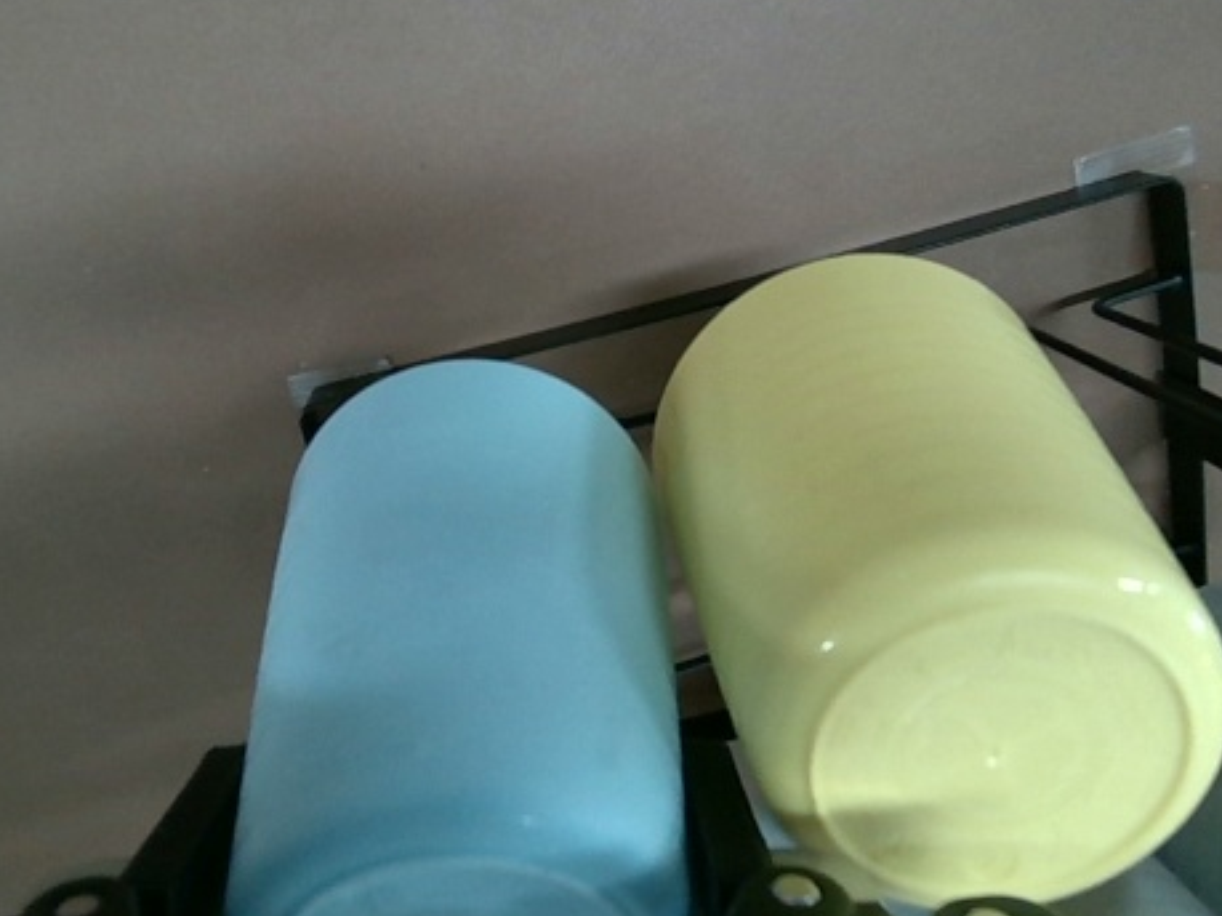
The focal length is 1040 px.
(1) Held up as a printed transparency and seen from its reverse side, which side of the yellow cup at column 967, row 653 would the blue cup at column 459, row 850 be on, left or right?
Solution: right
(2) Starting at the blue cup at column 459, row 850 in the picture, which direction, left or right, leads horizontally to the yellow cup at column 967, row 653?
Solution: right
